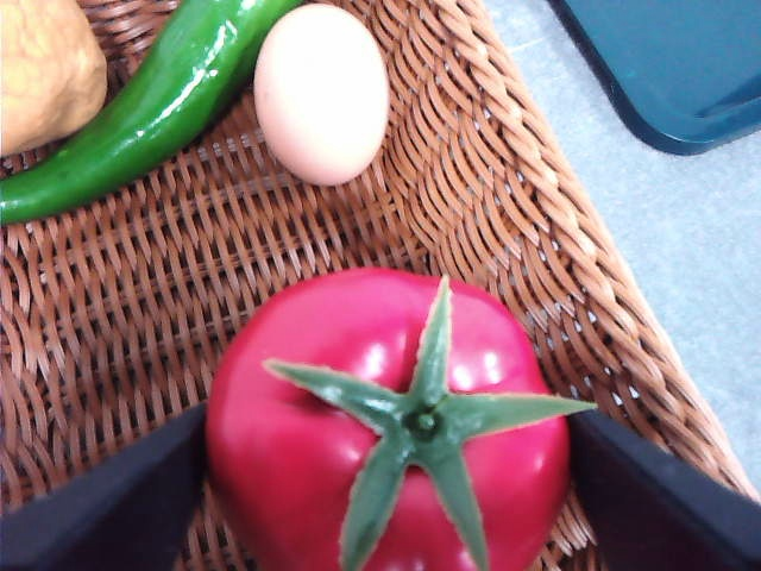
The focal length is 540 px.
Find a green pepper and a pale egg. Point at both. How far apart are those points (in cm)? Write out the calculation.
Green pepper: at (143, 101), depth ≈ 17.6 cm
Pale egg: at (321, 93), depth ≈ 16.3 cm
Difference across the image ≈ 5.9 cm
Depth difference = 17.6 - 16.3 = 1.3 cm
Straight-line distance = √(difference across the image² + depth difference²) = √(5.9² + 1.3²) = 6.0 cm
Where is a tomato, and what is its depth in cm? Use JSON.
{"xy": [387, 422], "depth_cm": 9.3}
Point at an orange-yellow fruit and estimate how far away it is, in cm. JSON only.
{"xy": [42, 66], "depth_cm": 14.9}
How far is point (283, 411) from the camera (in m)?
0.098
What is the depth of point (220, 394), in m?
0.106
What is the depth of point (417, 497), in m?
0.094
